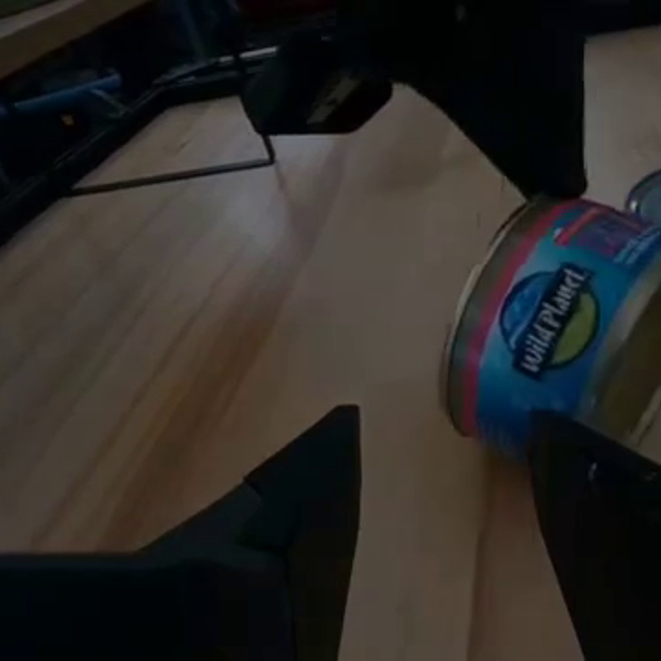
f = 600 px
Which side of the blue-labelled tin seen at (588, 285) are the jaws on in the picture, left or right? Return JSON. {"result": "left"}
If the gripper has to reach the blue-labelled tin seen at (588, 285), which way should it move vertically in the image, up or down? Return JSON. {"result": "up"}
